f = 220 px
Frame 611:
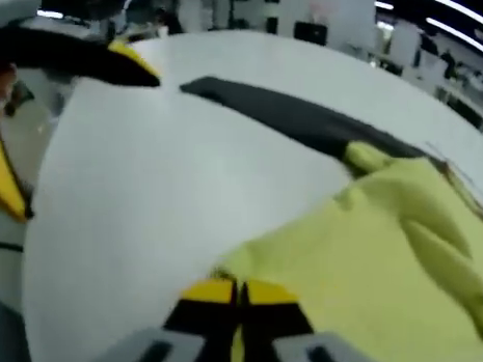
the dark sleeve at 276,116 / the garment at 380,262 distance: 22 centimeters
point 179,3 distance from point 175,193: 607 centimeters
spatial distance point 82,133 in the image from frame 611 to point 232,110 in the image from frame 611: 23 centimeters
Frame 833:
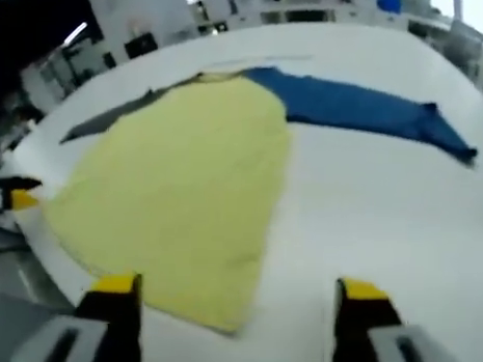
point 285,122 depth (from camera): 26 centimeters
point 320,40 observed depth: 53 centimeters
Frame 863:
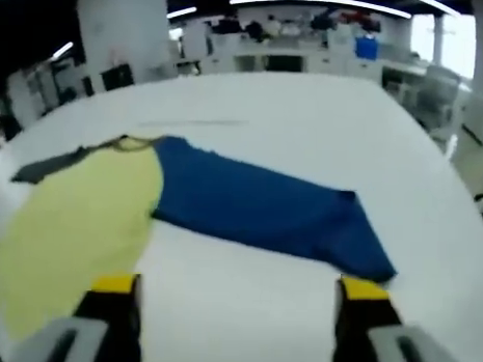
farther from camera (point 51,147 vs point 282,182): point 51,147
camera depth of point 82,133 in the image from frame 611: 25 centimeters
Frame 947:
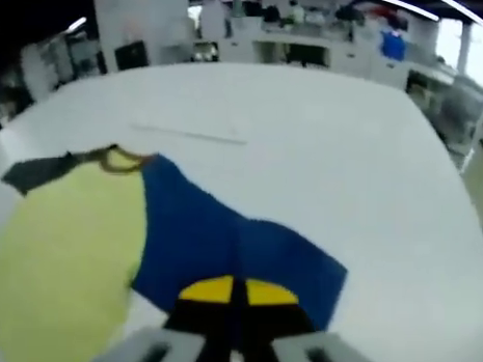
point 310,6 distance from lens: 438 centimeters
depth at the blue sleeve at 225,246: 22 centimeters
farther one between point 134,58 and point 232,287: point 134,58
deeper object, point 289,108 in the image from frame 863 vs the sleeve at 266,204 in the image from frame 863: point 289,108 in the image from frame 863
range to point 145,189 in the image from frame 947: 29 centimeters
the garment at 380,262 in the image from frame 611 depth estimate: 13 centimeters
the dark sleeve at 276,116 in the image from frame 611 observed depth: 29 centimeters
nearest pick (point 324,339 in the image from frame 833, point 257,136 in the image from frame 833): point 324,339 in the image from frame 833
